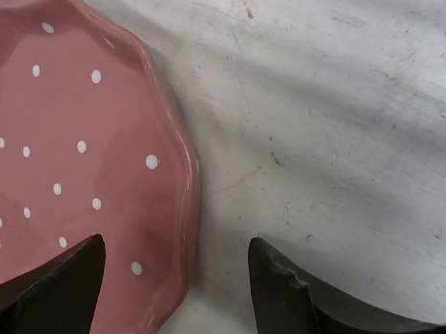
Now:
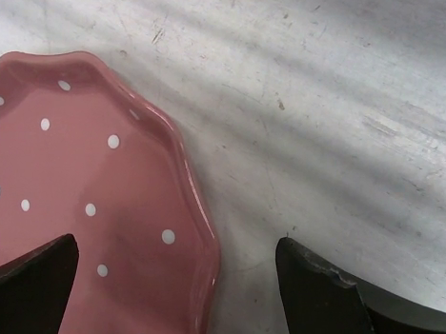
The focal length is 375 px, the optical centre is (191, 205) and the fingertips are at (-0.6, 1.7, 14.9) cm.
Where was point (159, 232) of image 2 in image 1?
[144, 159]
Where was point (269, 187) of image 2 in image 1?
[244, 101]
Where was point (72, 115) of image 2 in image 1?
[58, 57]
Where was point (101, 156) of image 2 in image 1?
[87, 94]
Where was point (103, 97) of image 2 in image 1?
[82, 32]
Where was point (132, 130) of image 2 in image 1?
[111, 62]
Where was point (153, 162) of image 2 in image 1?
[134, 90]
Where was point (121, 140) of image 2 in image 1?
[102, 74]
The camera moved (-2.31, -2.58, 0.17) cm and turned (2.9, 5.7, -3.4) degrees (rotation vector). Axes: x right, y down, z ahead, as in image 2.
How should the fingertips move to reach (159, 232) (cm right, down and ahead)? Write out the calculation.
Match in image 1: (144, 159)
Lens distortion: small
Without the rotation = (144, 159) rotated by (-2.9, -5.7, 3.4) degrees = (108, 174)
Shift in y = 174 - 232 = -58 px
Pixels from centre = 174 - 205 = -31 px
Depth = (focal length × move down - pixels from centre × move ahead) / shift = (375 × (-2.58) - (-31) × 0.17) / (-58) = (-967.5 - (-5.27)) / (-58) = -962.23 / (-58) = 16.6 cm
Right of the camera = (x - centre x) × depth / focal length = (159 - 191) × 16.6 / 375 = -1.4 cm
Down from the camera = (y - centre y) × depth / focal length = (232 - 205) × 16.6 / 375 = 1.2 cm
From the fingertips = (right, down, depth) - fingertips = (-1.4, 1.2, 16.6) - (-0.6, 1.7, 14.9) = (-0.8, -0.5, 1.7) cm
If I closed now, would that point be between the fingertips? maybe
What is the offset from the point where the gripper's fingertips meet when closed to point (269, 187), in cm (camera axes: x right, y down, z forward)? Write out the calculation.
Match in image 1: (244, 101)
Lens distortion: small
Without the rotation = (244, 101) rotated by (-2.9, -5.7, 3.4) degrees = (211, 124)
Shift in y = 124 - 187 = -63 px
Pixels from centre = 124 - 205 = -81 px
Depth = (focal length × move down - pixels from centre × move ahead) / shift = (375 × (-2.58) - (-81) × 0.17) / (-63) = (-967.5 - (-13.77)) / (-63) = -953.73 / (-63) = 15.1 cm
Right of the camera = (x - centre x) × depth / focal length = (269 - 191) × 15.1 / 375 = 3.1 cm
Down from the camera = (y - centre y) × depth / focal length = (187 - 205) × 15.1 / 375 = -0.7 cm
From the fingertips = (right, down, depth) - fingertips = (3.1, -0.7, 15.1) - (-0.6, 1.7, 14.9) = (3.7, -2.4, 0.2) cm
If I closed now, would that point be between the fingertips? no
